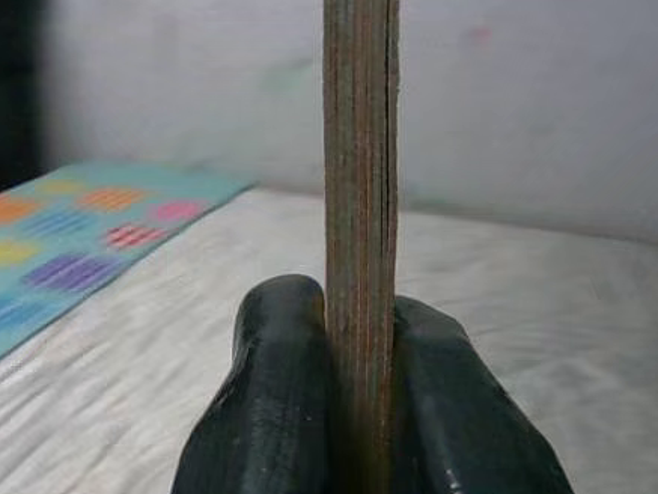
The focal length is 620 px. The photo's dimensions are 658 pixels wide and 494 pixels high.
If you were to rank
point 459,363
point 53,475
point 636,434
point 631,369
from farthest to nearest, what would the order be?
point 631,369 > point 636,434 > point 53,475 > point 459,363

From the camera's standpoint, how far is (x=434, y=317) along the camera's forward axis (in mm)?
83

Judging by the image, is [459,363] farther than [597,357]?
No

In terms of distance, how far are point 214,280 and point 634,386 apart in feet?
2.194

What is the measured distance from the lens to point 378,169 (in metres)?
0.078

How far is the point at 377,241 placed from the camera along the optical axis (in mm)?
78

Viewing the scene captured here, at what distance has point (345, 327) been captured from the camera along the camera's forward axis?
0.258ft

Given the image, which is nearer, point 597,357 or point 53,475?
point 53,475

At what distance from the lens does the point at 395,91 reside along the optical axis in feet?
0.260

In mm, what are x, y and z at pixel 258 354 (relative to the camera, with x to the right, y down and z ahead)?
(-9, 13, 73)

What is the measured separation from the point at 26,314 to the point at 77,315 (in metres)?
0.081

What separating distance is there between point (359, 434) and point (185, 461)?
0.023 metres

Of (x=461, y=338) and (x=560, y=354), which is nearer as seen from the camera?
(x=461, y=338)

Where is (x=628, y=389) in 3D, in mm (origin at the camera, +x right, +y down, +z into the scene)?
(407, 194, 837)

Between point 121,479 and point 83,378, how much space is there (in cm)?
20.3

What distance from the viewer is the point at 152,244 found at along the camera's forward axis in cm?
119.8

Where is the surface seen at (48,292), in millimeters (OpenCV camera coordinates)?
(-464, 76, 992)

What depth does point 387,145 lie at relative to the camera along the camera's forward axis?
3.11 inches

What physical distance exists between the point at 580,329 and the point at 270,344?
995mm

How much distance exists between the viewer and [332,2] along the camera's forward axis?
0.080 metres

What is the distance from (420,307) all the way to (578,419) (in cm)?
77.6

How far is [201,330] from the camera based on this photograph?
90.2cm

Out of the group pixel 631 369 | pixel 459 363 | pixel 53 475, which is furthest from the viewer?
pixel 631 369
